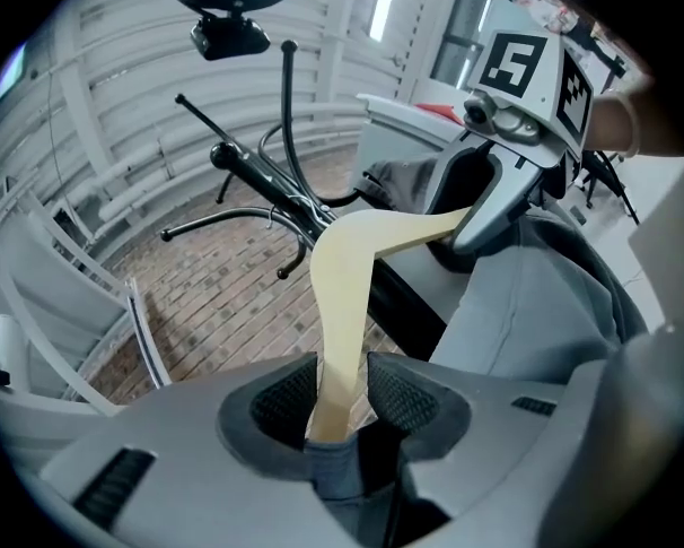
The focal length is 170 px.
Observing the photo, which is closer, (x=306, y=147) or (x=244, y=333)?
(x=244, y=333)

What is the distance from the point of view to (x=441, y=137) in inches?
9.69

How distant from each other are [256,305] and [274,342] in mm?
163

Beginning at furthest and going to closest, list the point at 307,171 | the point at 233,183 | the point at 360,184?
the point at 307,171, the point at 233,183, the point at 360,184

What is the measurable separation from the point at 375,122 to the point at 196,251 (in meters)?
0.904

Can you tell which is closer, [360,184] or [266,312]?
[360,184]

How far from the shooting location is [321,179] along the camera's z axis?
1.163 metres

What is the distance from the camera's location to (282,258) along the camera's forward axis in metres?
0.747

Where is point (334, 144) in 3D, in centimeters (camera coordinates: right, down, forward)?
(-8.0, -139.4, 155.8)

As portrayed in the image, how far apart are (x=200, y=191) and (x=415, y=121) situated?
52.42 inches

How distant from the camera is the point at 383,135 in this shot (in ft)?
1.079

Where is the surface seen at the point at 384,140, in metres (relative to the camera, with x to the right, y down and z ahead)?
(0.100, -0.317, 0.336)

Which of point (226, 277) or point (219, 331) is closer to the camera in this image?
point (219, 331)

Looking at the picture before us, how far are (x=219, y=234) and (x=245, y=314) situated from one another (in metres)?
0.478

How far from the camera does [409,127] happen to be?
0.277 m

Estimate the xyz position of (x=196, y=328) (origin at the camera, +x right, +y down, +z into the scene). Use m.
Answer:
(-0.551, 0.209, 0.519)

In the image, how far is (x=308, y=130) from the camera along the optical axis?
46.69 inches

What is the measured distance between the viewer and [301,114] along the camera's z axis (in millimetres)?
1052

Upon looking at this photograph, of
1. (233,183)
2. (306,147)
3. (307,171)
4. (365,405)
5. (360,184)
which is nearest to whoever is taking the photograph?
(360,184)

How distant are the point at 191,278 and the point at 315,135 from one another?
1.496 m

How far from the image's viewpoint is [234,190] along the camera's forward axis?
0.970 m

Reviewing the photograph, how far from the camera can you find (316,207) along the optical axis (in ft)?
0.633

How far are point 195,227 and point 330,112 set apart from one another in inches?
68.56
